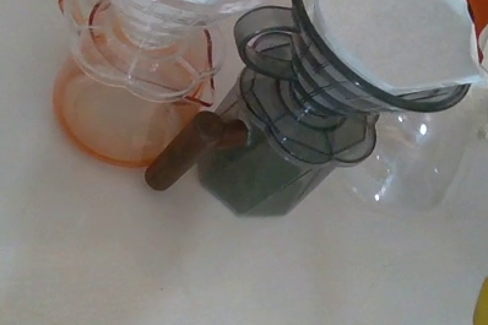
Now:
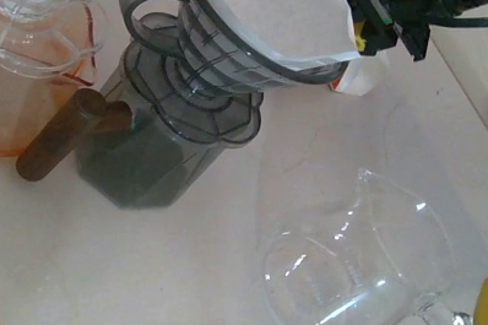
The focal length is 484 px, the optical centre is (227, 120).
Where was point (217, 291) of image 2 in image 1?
[331, 302]
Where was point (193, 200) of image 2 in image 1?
[308, 209]
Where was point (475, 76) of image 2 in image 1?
out of view
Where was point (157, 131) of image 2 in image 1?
[271, 150]
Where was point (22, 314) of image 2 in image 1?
[150, 311]
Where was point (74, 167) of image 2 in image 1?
[196, 177]
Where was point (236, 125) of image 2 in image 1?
[350, 143]
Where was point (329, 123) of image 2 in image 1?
[457, 128]
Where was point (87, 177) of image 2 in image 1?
[208, 185]
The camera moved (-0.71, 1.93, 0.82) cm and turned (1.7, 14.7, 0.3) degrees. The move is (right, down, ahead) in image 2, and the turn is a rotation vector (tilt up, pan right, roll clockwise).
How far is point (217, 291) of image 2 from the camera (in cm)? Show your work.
Match in image 1: (331, 302)
Lens distortion: small
Corrected for the turn = (331, 302) rotated by (-1.7, -14.7, -0.3) degrees = (207, 314)
Shift in y = 314 - 291 = 23 px
Pixels from centre = 314 - 120 = 194 px
Depth = (focal length * move down - pixels from centre * move ahead) / shift = (484 * 1.93 - 194 * 0.82) / 23 = (934.12 - 159.08) / 23 = 775.04 / 23 = 33.7 cm
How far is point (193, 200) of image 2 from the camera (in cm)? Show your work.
Match in image 1: (308, 209)
Lens distortion: small
Corrected for the turn = (308, 209) rotated by (-1.7, -14.7, -0.3) degrees = (184, 223)
Shift in y = 223 - 200 = 23 px
Pixels from centre = 223 - 120 = 103 px
Depth = (focal length * move down - pixels from centre * move ahead) / shift = (484 * 1.93 - 103 * 0.82) / 23 = (934.12 - 84.46) / 23 = 849.66 / 23 = 36.9 cm
